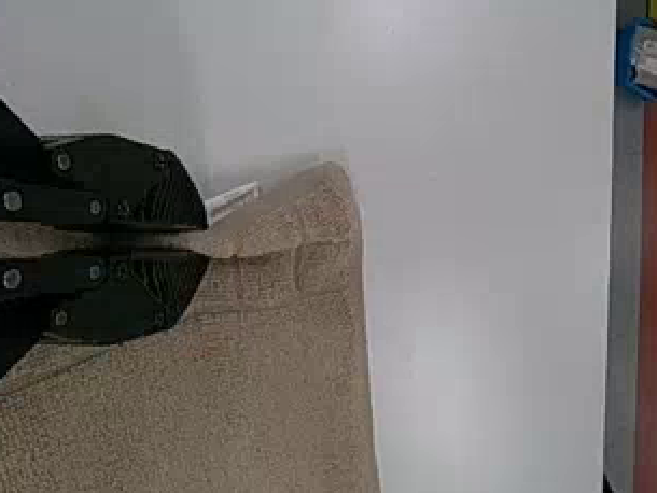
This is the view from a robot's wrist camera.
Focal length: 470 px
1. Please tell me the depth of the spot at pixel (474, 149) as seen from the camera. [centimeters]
The camera is separated from the spot at pixel (474, 149) by 26.8 centimeters.
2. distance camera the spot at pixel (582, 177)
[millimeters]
Seen from the camera, the spot at pixel (582, 177) lies at a depth of 317 millimeters.
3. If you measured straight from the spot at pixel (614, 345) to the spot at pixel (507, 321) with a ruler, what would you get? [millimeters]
From the spot at pixel (614, 345) to the spot at pixel (507, 321) it is 1870 millimeters.
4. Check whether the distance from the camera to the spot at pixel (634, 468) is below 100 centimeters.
Nope
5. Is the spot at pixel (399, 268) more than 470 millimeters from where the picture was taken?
Nope
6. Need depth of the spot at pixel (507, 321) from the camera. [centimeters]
Seen from the camera, the spot at pixel (507, 321) lies at a depth of 30.2 centimeters.
